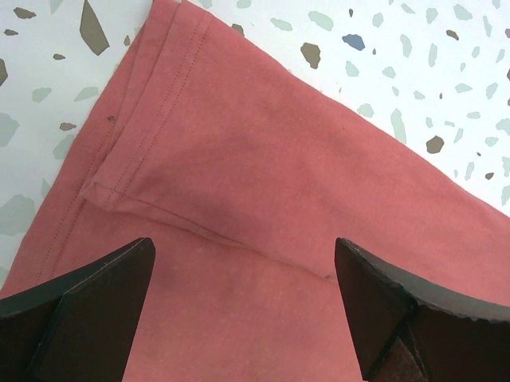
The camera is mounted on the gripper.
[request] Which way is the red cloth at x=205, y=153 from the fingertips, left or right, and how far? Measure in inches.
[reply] 1.1 inches to the left
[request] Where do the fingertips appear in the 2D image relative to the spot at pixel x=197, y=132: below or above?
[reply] Below
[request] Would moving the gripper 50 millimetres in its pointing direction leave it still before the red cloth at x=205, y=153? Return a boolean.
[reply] True
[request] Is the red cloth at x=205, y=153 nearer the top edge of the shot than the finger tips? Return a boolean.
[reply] True
